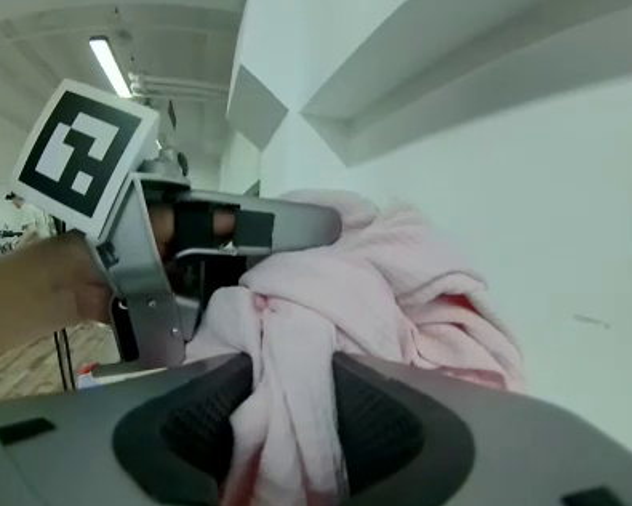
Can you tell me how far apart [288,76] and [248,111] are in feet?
0.680

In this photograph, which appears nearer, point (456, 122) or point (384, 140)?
point (456, 122)

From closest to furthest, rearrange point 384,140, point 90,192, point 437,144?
point 90,192
point 437,144
point 384,140

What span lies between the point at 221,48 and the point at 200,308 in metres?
2.951

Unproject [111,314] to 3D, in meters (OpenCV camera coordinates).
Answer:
(-0.115, 0.037, 0.109)

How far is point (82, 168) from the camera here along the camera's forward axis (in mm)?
74

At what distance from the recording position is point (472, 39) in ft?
0.949

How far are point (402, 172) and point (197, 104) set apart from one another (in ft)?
12.461

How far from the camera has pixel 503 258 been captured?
310 millimetres

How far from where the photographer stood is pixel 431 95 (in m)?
0.398

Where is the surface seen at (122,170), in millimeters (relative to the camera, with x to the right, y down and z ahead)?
(-82, -35, 81)

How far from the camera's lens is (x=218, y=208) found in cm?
11.6

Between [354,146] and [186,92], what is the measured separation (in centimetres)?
270.2

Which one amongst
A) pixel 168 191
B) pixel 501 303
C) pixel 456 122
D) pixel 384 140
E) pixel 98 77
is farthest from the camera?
pixel 98 77

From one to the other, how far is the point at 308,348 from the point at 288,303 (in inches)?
0.90

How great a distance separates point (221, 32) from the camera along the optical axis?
1.666 meters

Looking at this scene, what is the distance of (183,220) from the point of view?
11.0 centimetres

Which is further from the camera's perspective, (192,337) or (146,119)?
(192,337)

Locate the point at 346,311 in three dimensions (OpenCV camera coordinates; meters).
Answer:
(0.015, 0.028, 0.116)

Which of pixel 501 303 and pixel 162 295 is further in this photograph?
pixel 501 303

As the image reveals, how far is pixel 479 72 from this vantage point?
11.86 inches

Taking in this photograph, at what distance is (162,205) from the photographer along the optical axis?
10.5cm

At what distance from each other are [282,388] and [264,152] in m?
0.915
